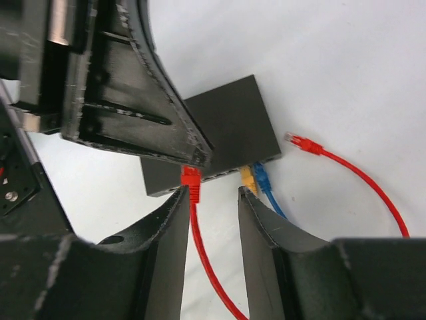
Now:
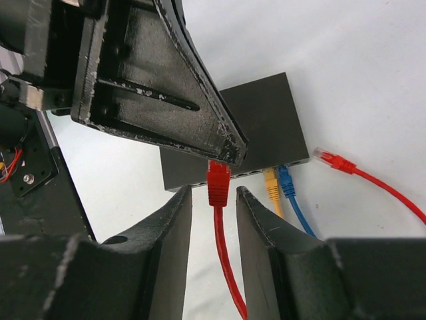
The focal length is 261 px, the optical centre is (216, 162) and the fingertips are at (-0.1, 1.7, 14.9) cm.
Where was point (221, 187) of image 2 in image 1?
[193, 187]
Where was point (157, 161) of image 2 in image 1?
[137, 169]
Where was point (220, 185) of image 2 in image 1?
[192, 185]
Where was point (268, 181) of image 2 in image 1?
[245, 179]
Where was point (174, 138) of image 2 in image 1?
[152, 148]
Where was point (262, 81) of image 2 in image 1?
[234, 84]
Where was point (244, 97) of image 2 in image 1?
[218, 100]
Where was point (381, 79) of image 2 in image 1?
[343, 74]
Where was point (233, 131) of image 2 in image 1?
[201, 141]
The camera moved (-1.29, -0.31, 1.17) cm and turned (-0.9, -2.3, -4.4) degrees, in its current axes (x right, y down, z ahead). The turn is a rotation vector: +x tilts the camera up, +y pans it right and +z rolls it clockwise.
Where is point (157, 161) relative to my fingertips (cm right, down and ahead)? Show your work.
Match in image 1: (137, 169)
Lens distortion: small
Without the rotation = (137, 169) rotated by (0.9, 2.3, 4.4) degrees = (148, 159)
Parallax in x = 148 - 157 = -9 px, too small to triangulate
Estimated depth ≈ 32.8 cm
Right of the camera = (x - centre x) × depth / focal length = (157 - 216) × 32.8 / 261 = -7.4 cm
Down from the camera = (y - centre y) × depth / focal length = (161 - 162) × 32.8 / 261 = -0.1 cm
From the fingertips = (right, down, depth) - fingertips = (-7.4, -0.1, 32.8) - (-0.1, 1.7, 14.9) = (-7.3, -1.8, 17.9) cm
Between the fingers? no
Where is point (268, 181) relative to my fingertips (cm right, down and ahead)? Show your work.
Match in image 1: (245, 179)
Lens distortion: small
Without the rotation = (245, 179) rotated by (0.9, 2.3, 4.4) degrees = (254, 178)
Parallax in x = 254 - 268 = -14 px
Pixels from centre = 254 - 216 = 38 px
Depth = (focal length × move right - pixels from centre × move ahead) / parallax = (261 × (-1.29) - 38 × 1.17) / (-14) = (-336.69 - 44.46) / (-14) = -381.15 / (-14) = 27.2 cm
Right of the camera = (x - centre x) × depth / focal length = (268 - 216) × 27.2 / 261 = 5.4 cm
Down from the camera = (y - centre y) × depth / focal length = (181 - 162) × 27.2 / 261 = 2.0 cm
From the fingertips = (right, down, depth) - fingertips = (5.4, 2.0, 27.2) - (-0.1, 1.7, 14.9) = (5.5, 0.3, 12.3) cm
Between the fingers? no
